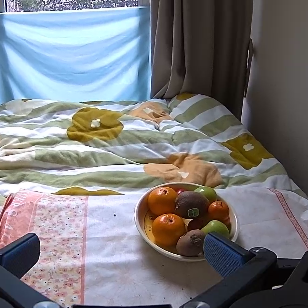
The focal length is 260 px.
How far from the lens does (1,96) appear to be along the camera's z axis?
149.6cm

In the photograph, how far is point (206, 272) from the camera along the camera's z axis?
15.52 inches

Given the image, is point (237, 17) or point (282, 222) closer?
point (282, 222)

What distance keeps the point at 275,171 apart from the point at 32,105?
1237 mm

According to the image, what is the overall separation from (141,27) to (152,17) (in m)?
0.203

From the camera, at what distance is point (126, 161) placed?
0.971m

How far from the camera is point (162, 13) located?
48.96 inches

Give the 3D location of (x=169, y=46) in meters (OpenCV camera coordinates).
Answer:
(0.100, -0.599, 1.333)

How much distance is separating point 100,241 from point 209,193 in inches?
8.99

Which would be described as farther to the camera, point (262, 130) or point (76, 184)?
point (262, 130)

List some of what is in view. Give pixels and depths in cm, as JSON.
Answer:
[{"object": "green sticker", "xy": [193, 213], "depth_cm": 44.4}, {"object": "green-striped flowered quilt", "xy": [43, 142], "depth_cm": 102.9}, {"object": "round pale shallow bowl", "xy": [140, 213], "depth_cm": 47.2}]

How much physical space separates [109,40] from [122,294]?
150.4 centimetres

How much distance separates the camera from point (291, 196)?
1.868 ft

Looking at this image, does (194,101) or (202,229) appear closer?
(202,229)

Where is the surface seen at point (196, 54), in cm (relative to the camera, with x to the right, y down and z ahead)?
(25.0, -55.5, 133.9)

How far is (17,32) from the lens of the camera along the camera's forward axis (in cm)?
132.3

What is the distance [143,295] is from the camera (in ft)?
1.150

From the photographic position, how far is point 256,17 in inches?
52.50
